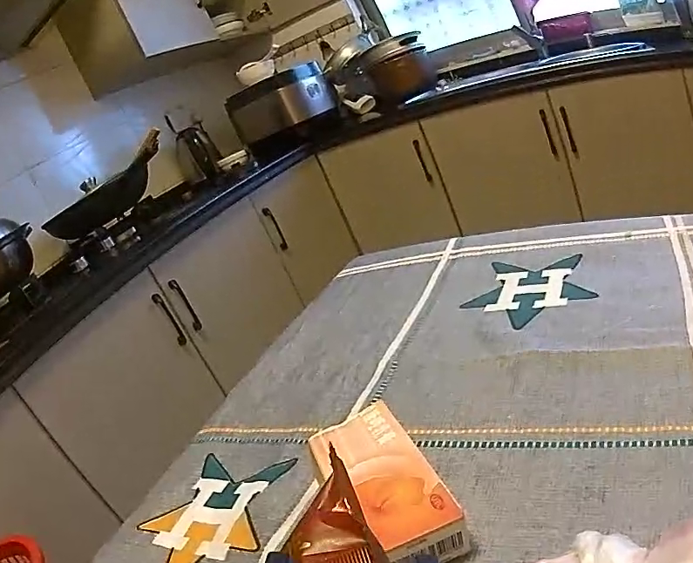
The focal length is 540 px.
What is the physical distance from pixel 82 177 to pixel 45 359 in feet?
2.985

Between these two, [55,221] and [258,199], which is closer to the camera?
[55,221]

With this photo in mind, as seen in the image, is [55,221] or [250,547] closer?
[250,547]

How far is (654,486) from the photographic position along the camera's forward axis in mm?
189

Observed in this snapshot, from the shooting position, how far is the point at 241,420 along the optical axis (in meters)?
0.368

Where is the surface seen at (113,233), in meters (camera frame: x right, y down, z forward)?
(-0.585, -0.150, 1.278)

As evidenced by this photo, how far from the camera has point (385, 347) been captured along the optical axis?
38.7 cm

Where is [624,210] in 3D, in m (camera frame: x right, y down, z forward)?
(0.736, -0.232, 1.305)

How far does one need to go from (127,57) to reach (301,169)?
672 millimetres

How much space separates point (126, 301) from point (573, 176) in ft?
3.721

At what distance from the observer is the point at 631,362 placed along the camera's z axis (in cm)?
27.0

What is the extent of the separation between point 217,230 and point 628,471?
1.167 meters

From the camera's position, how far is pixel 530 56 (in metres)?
1.625

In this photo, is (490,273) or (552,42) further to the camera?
(552,42)

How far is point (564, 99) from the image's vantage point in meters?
1.260

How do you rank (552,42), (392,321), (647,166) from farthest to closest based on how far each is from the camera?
(552,42) > (647,166) > (392,321)

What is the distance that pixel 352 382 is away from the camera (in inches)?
14.15

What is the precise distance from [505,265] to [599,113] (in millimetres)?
1040

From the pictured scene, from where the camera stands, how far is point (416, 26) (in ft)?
6.491

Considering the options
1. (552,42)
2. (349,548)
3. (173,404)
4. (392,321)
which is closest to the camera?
(349,548)

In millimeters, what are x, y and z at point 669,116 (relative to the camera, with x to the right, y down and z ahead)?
(791, -474, 1136)

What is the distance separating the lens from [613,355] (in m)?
0.282
